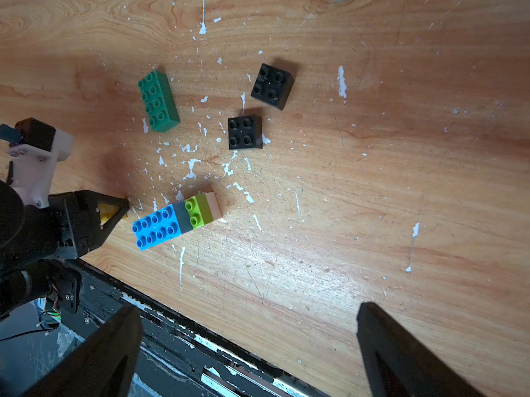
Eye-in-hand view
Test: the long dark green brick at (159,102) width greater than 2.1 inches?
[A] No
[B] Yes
[A] No
